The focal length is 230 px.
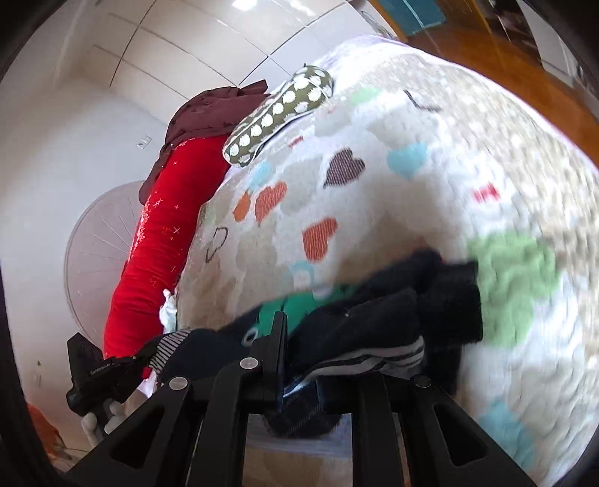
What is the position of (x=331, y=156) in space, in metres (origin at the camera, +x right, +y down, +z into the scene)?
(0.060, -0.167, 0.351)

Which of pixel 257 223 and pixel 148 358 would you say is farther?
pixel 257 223

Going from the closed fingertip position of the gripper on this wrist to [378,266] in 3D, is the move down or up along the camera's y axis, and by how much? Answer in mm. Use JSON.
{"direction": "up", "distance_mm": 29}

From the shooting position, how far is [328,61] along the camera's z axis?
0.742m

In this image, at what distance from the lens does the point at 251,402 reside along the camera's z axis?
0.219 feet

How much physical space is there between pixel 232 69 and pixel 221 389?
230.5 cm

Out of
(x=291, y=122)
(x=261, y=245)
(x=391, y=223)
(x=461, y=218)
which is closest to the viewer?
(x=461, y=218)

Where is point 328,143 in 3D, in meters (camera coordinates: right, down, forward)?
(0.060, -0.209, 0.380)

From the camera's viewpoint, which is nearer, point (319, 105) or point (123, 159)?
point (319, 105)

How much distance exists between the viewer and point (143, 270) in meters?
0.617

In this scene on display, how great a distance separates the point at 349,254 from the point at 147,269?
25.61 inches

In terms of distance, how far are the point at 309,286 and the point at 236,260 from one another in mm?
214

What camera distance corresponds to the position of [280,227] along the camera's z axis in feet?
1.208

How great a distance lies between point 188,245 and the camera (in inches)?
29.23

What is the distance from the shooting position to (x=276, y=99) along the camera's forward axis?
1.720 ft

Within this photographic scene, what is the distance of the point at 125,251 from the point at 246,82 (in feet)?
5.781

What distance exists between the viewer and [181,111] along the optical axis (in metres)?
0.905

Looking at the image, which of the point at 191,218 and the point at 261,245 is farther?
the point at 191,218

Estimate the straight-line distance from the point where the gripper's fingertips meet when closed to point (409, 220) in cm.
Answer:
15.0

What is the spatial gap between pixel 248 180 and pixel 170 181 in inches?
14.24

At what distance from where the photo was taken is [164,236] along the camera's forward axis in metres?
0.666

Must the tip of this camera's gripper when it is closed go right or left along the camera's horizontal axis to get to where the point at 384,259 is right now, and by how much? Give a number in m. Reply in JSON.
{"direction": "right", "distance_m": 0.083}

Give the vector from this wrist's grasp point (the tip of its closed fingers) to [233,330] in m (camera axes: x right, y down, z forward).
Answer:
(-0.087, 0.064, 0.171)

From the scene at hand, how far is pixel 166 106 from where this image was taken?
1761 mm

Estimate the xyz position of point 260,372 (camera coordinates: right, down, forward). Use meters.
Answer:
(-0.013, 0.044, 0.080)

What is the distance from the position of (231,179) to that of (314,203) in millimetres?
496

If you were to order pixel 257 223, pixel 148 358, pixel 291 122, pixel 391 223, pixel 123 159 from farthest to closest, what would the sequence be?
pixel 123 159, pixel 291 122, pixel 257 223, pixel 148 358, pixel 391 223
